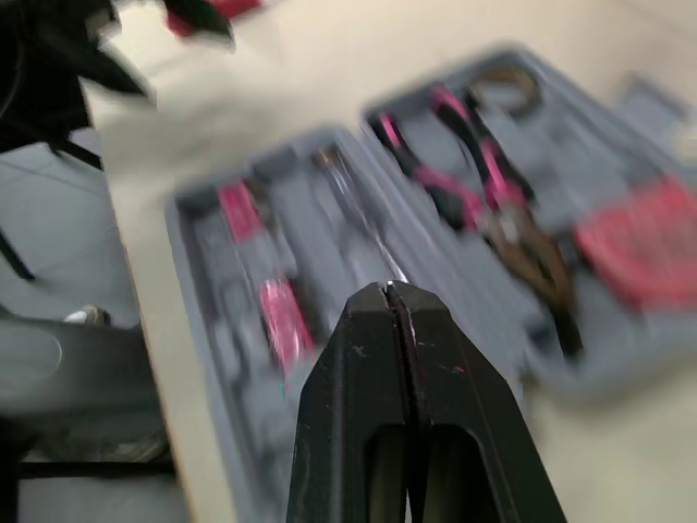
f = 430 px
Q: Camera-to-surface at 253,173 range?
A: 262 mm
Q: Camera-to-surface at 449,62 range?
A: 308 mm
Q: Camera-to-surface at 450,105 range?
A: 263 mm
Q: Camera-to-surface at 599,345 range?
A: 172 mm
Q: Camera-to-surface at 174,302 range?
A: 237 mm
